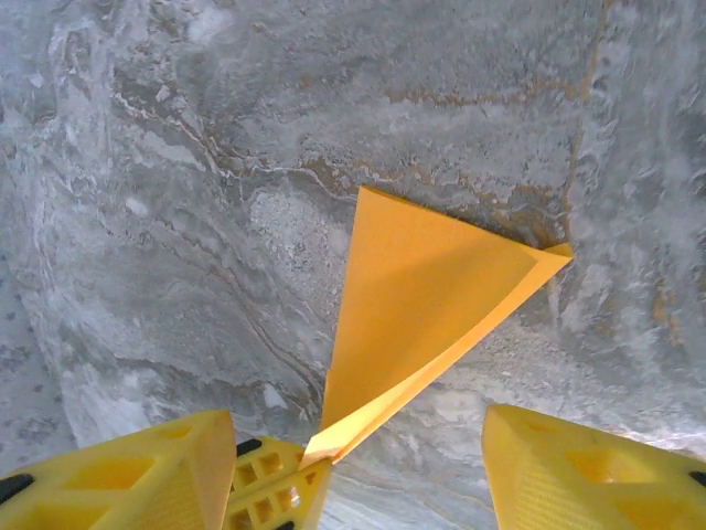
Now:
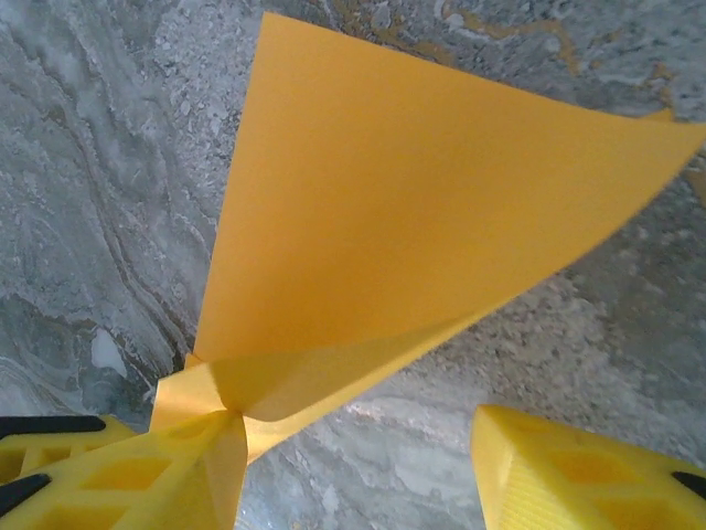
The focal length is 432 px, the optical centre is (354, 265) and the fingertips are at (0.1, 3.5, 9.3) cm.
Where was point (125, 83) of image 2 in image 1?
[242, 244]
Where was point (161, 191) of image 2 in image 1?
[275, 294]
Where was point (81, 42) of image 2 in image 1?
[215, 229]
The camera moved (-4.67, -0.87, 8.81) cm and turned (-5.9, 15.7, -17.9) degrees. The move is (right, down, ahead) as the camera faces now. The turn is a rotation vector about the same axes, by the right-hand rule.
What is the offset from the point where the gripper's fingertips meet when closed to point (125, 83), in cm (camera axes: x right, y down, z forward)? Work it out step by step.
Same point in image 1: (242, 244)
Lens distortion: small
Corrected for the turn = (242, 244) rotated by (5.9, -15.7, 17.9) degrees = (123, 136)
Disparity in y = 136 - 83 = 53 px
Pixels from centre = 136 - 265 = -129 px
Depth = (focal length * move down - pixels from centre * move ahead) / disparity = (432 * (-0.87) - (-129) * 8.81) / 53 = (-375.84 - (-1136.49)) / 53 = 760.65 / 53 = 14.4 cm
Right of the camera = (x - centre x) * depth / focal length = (125 - 354) * 14.4 / 432 = -7.6 cm
Down from the camera = (y - centre y) * depth / focal length = (83 - 265) * 14.4 / 432 = -6.1 cm
Offset = (right, down, depth) - fingertips = (-7.6, -6.1, 14.4) - (0.1, 3.5, 9.3) = (-7.7, -9.6, 5.1) cm
Would the fingertips close on that exact spot? no
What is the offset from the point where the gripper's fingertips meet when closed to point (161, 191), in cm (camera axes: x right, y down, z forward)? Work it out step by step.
Same point in image 1: (275, 294)
Lens distortion: small, but there's too little parallax to triangulate reliably
Depth by eye: about 13.8 cm
Right of the camera = (x - centre x) * depth / focal length = (161 - 354) * 13.8 / 432 = -6.2 cm
Down from the camera = (y - centre y) * depth / focal length = (191 - 265) * 13.8 / 432 = -2.4 cm
Offset = (right, down, depth) - fingertips = (-6.2, -2.4, 13.8) - (0.1, 3.5, 9.3) = (-6.3, -5.9, 4.5) cm
Would the fingertips close on that exact spot? no
